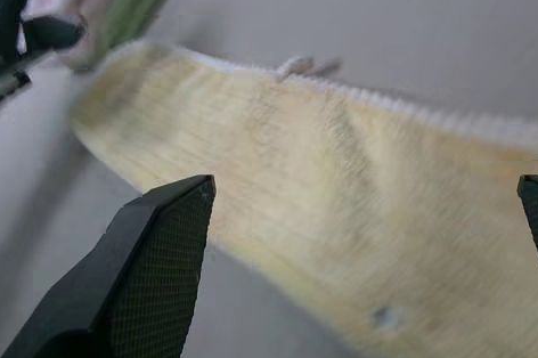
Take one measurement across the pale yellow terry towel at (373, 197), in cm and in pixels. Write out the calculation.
Actual size ≈ 11.8 cm
Edge pixels: (345, 337), (394, 102)
Size in pixels = √((394 - 345)² + (337 - 102)²) = 240 px
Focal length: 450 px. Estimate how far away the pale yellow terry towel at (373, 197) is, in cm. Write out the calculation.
Distance from the camera = focal length × actual size / size in pixels = 450 × 11.8 / 240 = 22.1 cm
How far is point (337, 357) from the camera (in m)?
0.181
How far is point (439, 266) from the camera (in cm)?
18.0
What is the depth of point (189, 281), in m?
0.085
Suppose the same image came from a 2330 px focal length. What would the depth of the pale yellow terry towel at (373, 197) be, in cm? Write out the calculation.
Distance from the camera = focal length × actual size / size in pixels = 2330 × 11.8 / 240 = 114.6 cm
